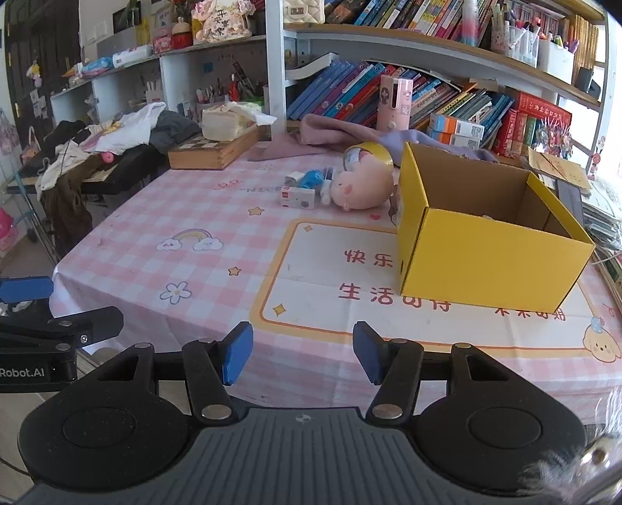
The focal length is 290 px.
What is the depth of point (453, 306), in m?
0.31
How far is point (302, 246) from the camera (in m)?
0.40
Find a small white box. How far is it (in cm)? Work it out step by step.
Location: (292, 197)
Endpoints: (280, 196), (314, 199)
Size in the image = √((314 − 280)² + (199 − 196)²) = 34 px
Real size ≈ 5.7 cm
Depth = focal length × real size ÷ size in the image = 290 × 5.7 ÷ 34 = 48.6 cm
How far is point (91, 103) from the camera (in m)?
0.87
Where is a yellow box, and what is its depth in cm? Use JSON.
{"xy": [523, 258], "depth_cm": 24.8}
